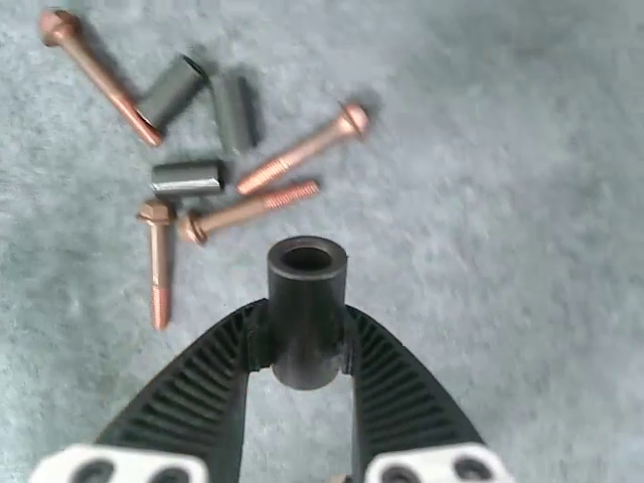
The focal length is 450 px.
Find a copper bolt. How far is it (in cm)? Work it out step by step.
Location: (352, 123)
Edge pixels: (241, 179), (366, 113)
Span in pixels = √((366 - 241)² + (179 - 113)²) = 141 px
True span ≈ 7.1 cm
Distance from the camera = focal length × true span / span in pixels = 450 × 7.1 / 141 = 22.7 cm
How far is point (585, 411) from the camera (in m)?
0.265
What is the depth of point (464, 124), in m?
0.226
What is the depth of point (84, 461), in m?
0.072
